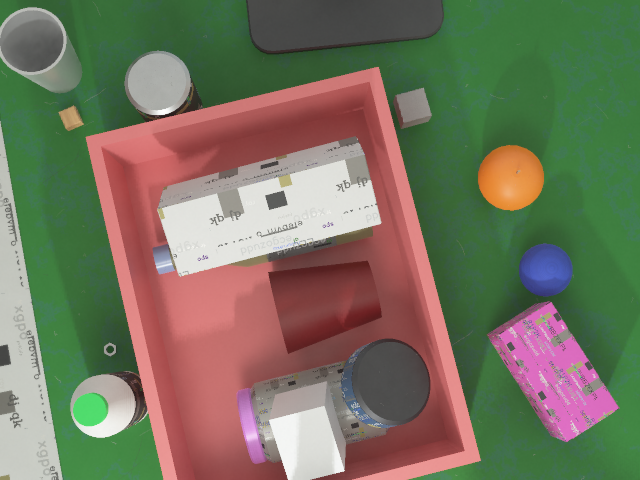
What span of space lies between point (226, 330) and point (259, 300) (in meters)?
0.049

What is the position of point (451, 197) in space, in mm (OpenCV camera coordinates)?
(146, -47, 1094)

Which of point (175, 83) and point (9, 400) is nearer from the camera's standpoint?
point (175, 83)

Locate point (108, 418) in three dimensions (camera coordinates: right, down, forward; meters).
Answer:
(-0.198, 0.167, 0.920)

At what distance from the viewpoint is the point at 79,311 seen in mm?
1076

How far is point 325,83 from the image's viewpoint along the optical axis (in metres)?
0.983

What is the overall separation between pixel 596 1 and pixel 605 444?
496 mm

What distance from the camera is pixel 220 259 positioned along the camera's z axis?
954 millimetres

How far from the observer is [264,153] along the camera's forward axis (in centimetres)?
109.3

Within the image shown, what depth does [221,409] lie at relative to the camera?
1064 mm

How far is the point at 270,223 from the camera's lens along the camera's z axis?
3.101 ft

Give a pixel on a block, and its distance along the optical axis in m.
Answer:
(308, 432), 0.926 m

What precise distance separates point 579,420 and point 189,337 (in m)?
0.420

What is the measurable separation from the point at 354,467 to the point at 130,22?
1.805 feet

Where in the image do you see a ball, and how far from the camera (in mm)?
[545, 270], 1030 mm

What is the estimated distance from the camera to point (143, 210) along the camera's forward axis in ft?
3.561

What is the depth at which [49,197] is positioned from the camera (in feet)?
3.572

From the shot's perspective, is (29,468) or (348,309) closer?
(348,309)

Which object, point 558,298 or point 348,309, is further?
point 558,298
